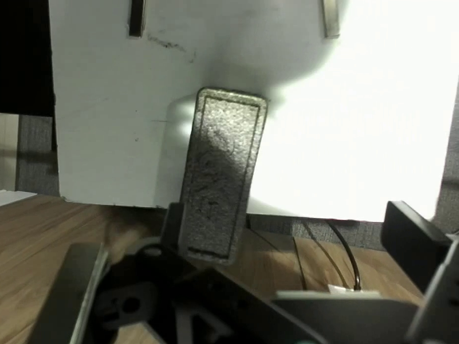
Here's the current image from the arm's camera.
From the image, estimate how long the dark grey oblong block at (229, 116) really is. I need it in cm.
12.3cm or so.
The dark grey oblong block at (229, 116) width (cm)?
It's about 4.8cm across.
